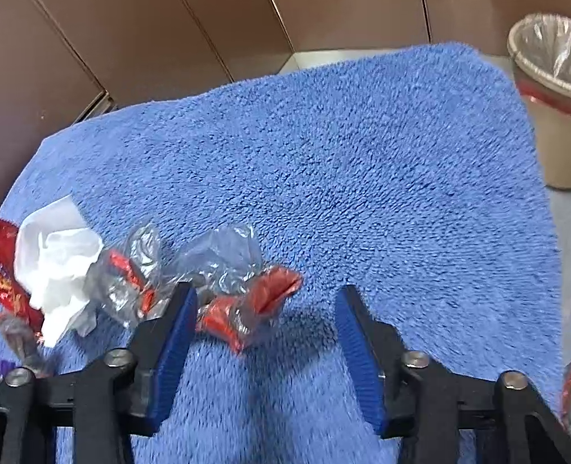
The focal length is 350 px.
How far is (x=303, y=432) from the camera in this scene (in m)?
0.123

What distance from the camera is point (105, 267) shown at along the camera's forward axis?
0.172 metres

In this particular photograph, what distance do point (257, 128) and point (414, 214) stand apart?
0.128 metres

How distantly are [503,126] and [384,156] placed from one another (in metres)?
0.073

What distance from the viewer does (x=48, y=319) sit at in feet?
0.523

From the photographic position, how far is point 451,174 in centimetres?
16.0

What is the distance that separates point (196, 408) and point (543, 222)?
0.593 feet

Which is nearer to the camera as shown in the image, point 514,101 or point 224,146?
point 514,101

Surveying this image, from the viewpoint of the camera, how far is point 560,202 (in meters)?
0.556

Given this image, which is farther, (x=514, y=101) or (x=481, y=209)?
(x=514, y=101)

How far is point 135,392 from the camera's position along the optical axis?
0.066 m

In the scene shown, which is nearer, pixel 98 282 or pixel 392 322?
pixel 392 322

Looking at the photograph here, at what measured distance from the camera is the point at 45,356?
190 mm

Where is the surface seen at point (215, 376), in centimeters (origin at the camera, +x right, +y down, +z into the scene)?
(-3.1, 6.7, 15.0)

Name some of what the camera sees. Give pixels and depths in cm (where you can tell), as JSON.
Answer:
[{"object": "beige lined bin", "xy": [567, 112]}, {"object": "white tissue", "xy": [54, 264], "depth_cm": 16.0}, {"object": "towel", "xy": [370, 168], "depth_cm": 18.0}]

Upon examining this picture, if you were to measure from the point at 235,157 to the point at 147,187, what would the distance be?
0.074 m

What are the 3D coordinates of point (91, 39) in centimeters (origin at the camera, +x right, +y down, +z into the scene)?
(-35.2, -34.6, 49.1)

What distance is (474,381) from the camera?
0.072 meters
